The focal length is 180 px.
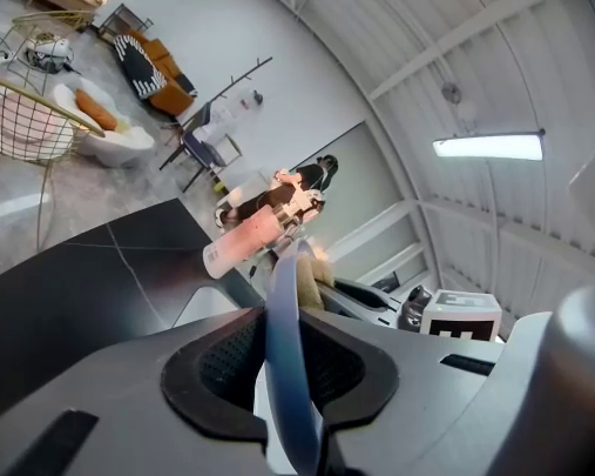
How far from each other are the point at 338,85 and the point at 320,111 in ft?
1.77

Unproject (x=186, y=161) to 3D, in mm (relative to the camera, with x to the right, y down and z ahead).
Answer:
(-1442, -989, 1915)

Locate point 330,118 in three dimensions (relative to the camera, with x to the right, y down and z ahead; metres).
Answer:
(0.562, -1.855, 2.440)

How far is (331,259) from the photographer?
10.997 feet

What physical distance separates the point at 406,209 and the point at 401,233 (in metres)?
0.52

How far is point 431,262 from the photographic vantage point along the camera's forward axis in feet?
11.78

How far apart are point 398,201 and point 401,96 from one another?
185.0 cm

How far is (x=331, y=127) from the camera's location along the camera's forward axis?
8.219 ft

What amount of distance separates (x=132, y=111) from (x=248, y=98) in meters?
1.54

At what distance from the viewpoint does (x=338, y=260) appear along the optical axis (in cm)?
344.9

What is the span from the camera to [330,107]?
2.37 metres

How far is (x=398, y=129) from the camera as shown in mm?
2389

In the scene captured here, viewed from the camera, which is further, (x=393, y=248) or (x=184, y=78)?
(x=393, y=248)

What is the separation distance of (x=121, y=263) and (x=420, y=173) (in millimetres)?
3623

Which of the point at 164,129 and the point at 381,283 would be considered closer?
the point at 164,129

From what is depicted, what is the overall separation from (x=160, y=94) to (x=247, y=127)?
1320mm

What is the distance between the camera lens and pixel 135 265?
20.0 centimetres

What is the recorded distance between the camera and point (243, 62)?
189.3cm

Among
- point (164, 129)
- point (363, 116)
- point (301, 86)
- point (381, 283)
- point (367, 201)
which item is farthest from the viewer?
point (381, 283)

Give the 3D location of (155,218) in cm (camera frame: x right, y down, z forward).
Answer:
(-27.2, -3.4, 27.8)

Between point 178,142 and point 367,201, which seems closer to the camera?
point 178,142

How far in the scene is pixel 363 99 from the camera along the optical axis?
2363 millimetres

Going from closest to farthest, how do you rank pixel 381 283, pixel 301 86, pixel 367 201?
pixel 301 86
pixel 367 201
pixel 381 283
